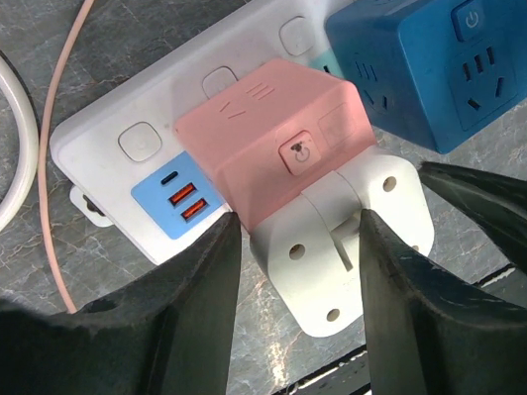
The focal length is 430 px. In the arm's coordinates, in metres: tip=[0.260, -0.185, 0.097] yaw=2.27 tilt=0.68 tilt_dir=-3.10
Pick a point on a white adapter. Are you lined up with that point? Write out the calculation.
White adapter: pixel (306, 240)
Where the gripper would land if lowered straight down: (297, 218)
Offset right in the image ≈ -0.002 m
Offset up in the image ≈ -0.002 m
Image right, in the arm's axes = (cos(yaw), sin(yaw)) = (cos(2.27), sin(2.27)) = (-0.644, 0.765)
Image up, in the arm's axes = (-sin(yaw), cos(yaw)) = (-0.765, -0.644)
Move = offset right × image right + offset up × image up = -0.002 × (-0.644, 0.765) + (-0.002) × (-0.765, -0.644) = (0.003, 0.000) m
Goal = tip + move = (0.260, -0.185) + (0.003, 0.000) = (0.263, -0.185) m
Length of the move = √(0.003² + 0.000²) = 0.003 m
Lined up (within 0.02 m)? 0.003 < 0.02, so yes
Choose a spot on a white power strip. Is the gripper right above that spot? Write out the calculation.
White power strip: pixel (108, 153)
Where the gripper would land if lowered straight down: (297, 218)
Offset right in the image ≈ -0.055 m
Offset up in the image ≈ 0.014 m
Image right, in the arm's axes = (cos(yaw), sin(yaw)) = (cos(2.27), sin(2.27)) = (-0.644, 0.765)
Image up, in the arm's axes = (-sin(yaw), cos(yaw)) = (-0.765, -0.644)
Move = offset right × image right + offset up × image up = -0.055 × (-0.644, 0.765) + 0.014 × (-0.765, -0.644) = (0.025, -0.051) m
Goal = tip + move = (0.260, -0.185) + (0.025, -0.051) = (0.285, -0.236) m
Length of the move = √(0.025² + (-0.051)²) = 0.057 m
Lined up (within 0.02 m)? 0.057 ≥ 0.02, so no
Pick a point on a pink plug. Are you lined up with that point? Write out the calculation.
Pink plug: pixel (279, 129)
Where the gripper would land if lowered straight down: (297, 218)
Offset right in the image ≈ -0.004 m
Offset up in the image ≈ 0.032 m
Image right, in the arm's axes = (cos(yaw), sin(yaw)) = (cos(2.27), sin(2.27)) = (-0.644, 0.765)
Image up, in the arm's axes = (-sin(yaw), cos(yaw)) = (-0.765, -0.644)
Move = offset right × image right + offset up × image up = -0.004 × (-0.644, 0.765) + 0.032 × (-0.765, -0.644) = (-0.022, -0.024) m
Goal = tip + move = (0.260, -0.185) + (-0.022, -0.024) = (0.238, -0.209) m
Length of the move = √((-0.022)² + (-0.024)²) = 0.033 m
Lined up (within 0.02 m)? 0.033 ≥ 0.02, so no
